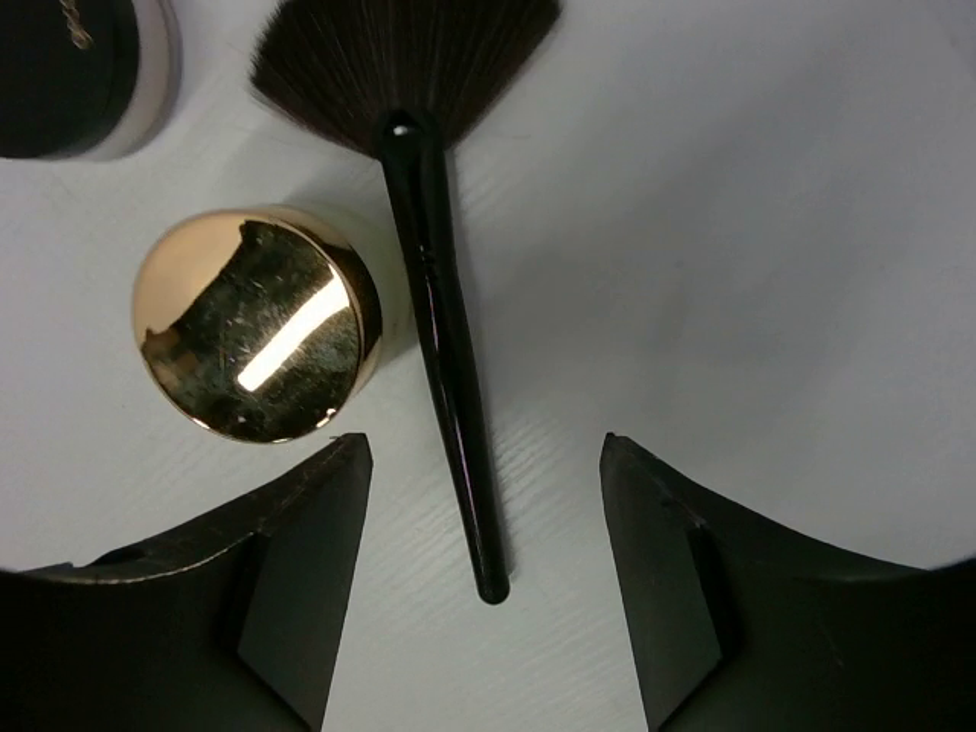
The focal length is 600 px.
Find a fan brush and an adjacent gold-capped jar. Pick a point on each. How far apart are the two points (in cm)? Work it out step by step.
Fan brush: at (444, 337), depth ≈ 16.6 cm
Adjacent gold-capped jar: at (252, 327), depth ≈ 13.5 cm
Gap across the image ≈ 4.1 cm
Depth gap = 16.6 - 13.5 = 3.1 cm
Total distance = √(gap across the image² + depth gap²) = √(4.1² + 3.1²) = 5.1 cm
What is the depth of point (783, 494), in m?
0.181
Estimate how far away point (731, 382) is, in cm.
17.2
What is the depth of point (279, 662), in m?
0.087
